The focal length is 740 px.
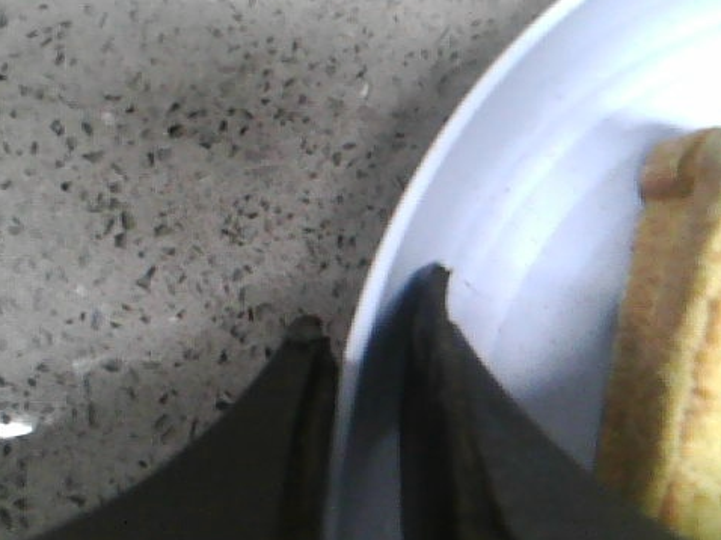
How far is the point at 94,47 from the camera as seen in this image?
0.133 meters

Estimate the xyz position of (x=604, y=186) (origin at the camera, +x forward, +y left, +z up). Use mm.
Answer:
(148, -49, 17)

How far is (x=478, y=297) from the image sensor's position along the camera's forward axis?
0.470ft

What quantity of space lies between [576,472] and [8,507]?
0.097 metres

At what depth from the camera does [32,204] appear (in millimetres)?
131

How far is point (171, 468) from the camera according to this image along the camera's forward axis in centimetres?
7.7

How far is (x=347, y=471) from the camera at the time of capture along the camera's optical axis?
0.124 meters

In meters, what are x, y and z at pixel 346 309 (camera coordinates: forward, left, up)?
(0.137, 0.003, -0.007)

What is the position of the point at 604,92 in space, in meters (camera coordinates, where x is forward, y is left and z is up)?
(0.144, -0.049, 0.035)

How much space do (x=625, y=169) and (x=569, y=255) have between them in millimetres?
21

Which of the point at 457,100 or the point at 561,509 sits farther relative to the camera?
the point at 457,100

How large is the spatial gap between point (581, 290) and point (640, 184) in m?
0.025

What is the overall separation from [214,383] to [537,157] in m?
0.074

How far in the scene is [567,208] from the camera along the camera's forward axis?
147 millimetres

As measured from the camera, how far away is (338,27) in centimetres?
13.8

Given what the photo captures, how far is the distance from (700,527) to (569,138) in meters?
0.072

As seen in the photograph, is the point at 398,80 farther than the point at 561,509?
Yes

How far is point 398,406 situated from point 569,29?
0.073 meters

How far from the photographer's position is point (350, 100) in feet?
0.452

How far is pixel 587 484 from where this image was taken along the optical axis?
0.078 meters

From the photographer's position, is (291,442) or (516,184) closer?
(291,442)
